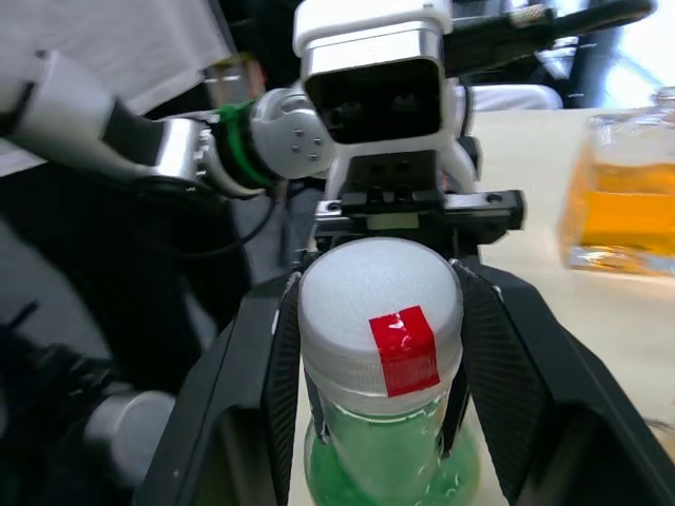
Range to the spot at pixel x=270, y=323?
72 mm

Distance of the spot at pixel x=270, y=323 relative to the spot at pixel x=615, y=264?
360 mm

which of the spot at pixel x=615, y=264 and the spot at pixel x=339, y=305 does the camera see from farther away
the spot at pixel x=615, y=264

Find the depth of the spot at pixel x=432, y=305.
86 mm

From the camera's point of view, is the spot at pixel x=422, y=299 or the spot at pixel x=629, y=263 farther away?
the spot at pixel x=629, y=263

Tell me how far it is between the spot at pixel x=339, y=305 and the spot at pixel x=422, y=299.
17 mm

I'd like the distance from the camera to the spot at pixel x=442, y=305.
86 mm

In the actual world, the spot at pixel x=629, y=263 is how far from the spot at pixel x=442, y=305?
331 mm

